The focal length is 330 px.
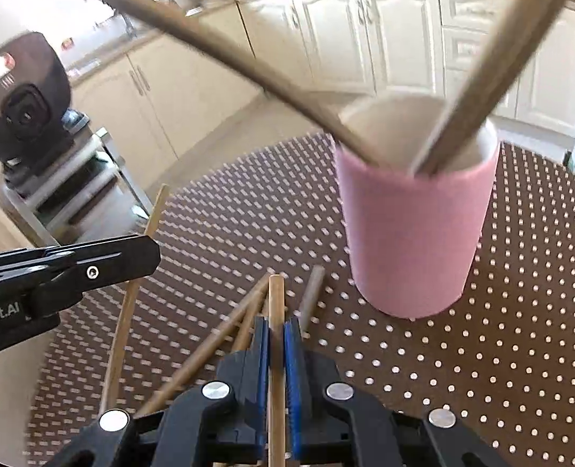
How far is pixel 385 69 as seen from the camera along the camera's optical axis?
60.56 inches

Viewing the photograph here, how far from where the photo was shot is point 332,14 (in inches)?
56.57

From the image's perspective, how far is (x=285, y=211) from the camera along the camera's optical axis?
0.283 m

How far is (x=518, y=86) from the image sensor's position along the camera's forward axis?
3.851 ft

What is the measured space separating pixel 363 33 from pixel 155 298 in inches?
66.56

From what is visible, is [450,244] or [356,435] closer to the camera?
[356,435]

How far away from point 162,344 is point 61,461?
0.177 metres

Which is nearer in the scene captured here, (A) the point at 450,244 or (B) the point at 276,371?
(B) the point at 276,371

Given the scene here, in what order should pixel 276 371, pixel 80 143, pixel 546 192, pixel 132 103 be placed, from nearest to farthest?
1. pixel 276 371
2. pixel 546 192
3. pixel 80 143
4. pixel 132 103

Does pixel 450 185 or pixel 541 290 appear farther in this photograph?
pixel 541 290

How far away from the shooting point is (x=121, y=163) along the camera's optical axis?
0.757 meters

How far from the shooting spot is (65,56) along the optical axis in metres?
1.406

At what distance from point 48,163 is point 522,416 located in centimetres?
90.0

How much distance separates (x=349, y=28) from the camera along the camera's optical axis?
1.456 m

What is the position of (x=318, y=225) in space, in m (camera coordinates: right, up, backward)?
(0.025, 0.006, -0.264)

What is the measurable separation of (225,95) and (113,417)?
195.7cm

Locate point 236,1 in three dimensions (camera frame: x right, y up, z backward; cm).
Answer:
(-28.4, 140.7, -162.2)

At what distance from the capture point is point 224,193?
317 millimetres

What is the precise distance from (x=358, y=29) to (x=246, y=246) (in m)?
1.632

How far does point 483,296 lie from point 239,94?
6.436 ft

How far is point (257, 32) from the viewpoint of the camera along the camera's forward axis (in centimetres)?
173.7

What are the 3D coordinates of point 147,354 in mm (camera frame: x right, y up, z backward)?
(-99, -86, -209)

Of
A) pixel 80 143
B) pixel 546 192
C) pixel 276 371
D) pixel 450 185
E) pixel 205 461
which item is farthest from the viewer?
pixel 80 143
